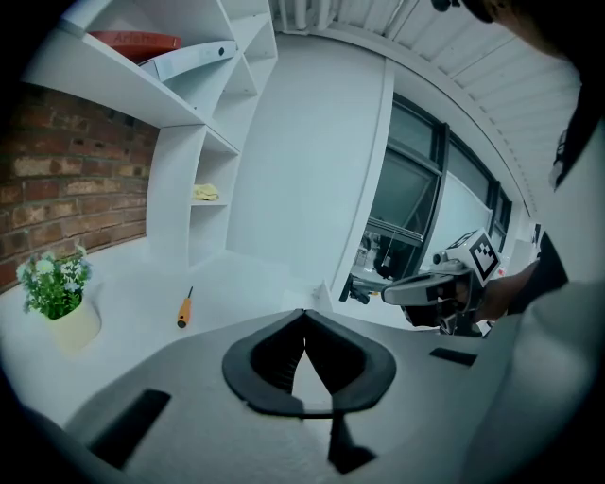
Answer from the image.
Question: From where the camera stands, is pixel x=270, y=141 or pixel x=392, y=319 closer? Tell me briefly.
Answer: Pixel x=270, y=141, by the look of it.

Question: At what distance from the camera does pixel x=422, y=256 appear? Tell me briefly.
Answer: Roughly 130.9 cm from the viewpoint.

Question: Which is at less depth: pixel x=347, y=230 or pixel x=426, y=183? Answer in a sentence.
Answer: Pixel x=347, y=230 is closer to the camera.

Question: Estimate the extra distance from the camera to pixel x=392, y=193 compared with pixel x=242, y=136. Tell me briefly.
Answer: Roughly 73.3 cm farther from the camera.

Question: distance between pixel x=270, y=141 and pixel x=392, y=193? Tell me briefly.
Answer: Around 125.0 cm, point to point.

